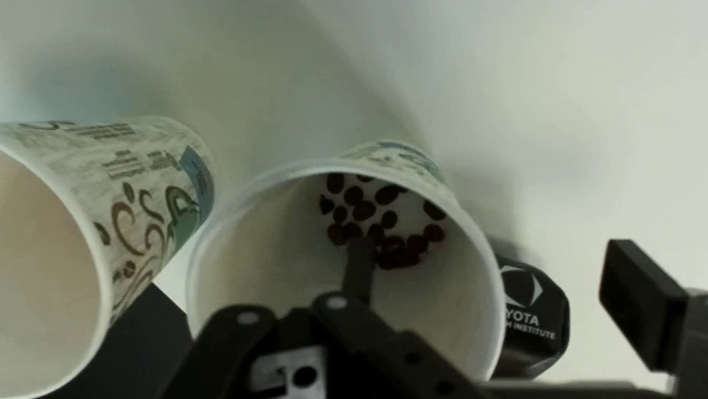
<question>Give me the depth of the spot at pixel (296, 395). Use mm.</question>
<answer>116</answer>
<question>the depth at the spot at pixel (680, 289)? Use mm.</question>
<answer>125</answer>
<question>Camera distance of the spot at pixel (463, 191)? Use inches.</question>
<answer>9.6</answer>
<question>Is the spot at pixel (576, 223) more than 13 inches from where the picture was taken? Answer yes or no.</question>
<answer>No</answer>
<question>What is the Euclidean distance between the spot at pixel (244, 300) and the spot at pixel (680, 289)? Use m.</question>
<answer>0.135</answer>
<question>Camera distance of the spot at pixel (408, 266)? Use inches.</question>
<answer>9.6</answer>
